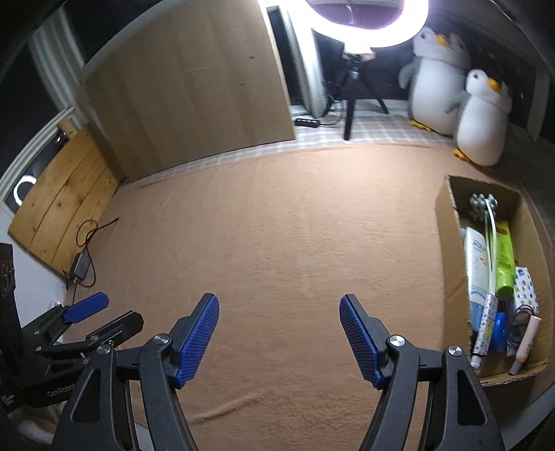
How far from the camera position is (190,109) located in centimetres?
42.0

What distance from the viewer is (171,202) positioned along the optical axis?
1.405 feet

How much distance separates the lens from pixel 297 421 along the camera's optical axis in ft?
0.501

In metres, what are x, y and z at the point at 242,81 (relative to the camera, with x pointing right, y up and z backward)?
(-0.072, 0.302, -0.372)

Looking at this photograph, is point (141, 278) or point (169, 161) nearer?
point (141, 278)

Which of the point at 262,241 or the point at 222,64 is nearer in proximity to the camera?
the point at 262,241

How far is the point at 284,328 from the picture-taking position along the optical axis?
22.4cm

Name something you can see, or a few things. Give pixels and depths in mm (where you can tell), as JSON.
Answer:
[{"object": "pale pink tube", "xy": [528, 339]}, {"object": "patterned packet", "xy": [526, 287]}, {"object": "white tube", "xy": [474, 264]}, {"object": "wide tan blanket", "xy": [277, 226], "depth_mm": 315}, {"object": "cardboard box", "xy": [449, 243], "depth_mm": 196}, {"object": "lime-green tube", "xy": [505, 264]}]

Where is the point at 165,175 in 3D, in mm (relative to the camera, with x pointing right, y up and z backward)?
(-307, 143, -523)

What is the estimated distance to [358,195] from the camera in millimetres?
312

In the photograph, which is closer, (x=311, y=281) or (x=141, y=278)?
(x=311, y=281)

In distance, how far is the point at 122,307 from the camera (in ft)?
0.968

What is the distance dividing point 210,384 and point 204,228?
0.245 metres

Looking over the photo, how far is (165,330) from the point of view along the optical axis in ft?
0.834

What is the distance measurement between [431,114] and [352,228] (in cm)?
36.3

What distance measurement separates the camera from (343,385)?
168 millimetres

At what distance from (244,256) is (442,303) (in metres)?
0.270

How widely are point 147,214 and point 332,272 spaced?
42.2 cm
